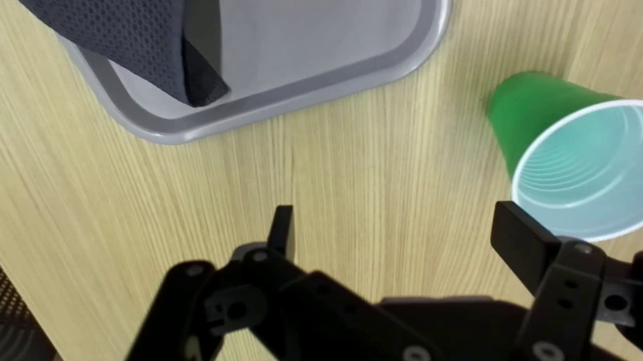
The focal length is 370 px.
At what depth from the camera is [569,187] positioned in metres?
0.26

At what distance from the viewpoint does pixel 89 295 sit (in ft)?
1.66

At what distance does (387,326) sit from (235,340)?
50.4cm

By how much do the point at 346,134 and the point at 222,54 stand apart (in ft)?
0.42

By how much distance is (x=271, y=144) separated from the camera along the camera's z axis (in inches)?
13.87

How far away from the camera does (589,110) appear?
18.8 centimetres

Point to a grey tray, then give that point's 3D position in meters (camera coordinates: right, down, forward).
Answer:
[321,44], at (0.000, -0.110, 0.297)

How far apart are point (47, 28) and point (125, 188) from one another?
0.16 m

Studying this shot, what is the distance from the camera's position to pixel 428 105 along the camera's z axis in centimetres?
31.5

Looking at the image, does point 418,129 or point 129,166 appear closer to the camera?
point 418,129

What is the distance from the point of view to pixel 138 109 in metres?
0.34

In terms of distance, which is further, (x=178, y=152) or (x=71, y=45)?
(x=178, y=152)

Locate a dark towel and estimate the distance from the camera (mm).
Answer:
(134, 39), 279 mm

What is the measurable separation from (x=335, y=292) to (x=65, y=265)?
0.52 m

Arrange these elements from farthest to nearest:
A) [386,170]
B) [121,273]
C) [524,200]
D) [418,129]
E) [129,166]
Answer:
1. [121,273]
2. [129,166]
3. [386,170]
4. [418,129]
5. [524,200]

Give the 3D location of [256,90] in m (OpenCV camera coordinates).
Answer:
(-0.057, -0.079, 0.323)

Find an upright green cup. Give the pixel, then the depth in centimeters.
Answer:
[533, 113], 22.4 centimeters

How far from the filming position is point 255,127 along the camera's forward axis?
0.34 m

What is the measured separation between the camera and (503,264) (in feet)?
1.30

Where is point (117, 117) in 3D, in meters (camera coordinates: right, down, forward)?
(-0.185, -0.057, 0.335)
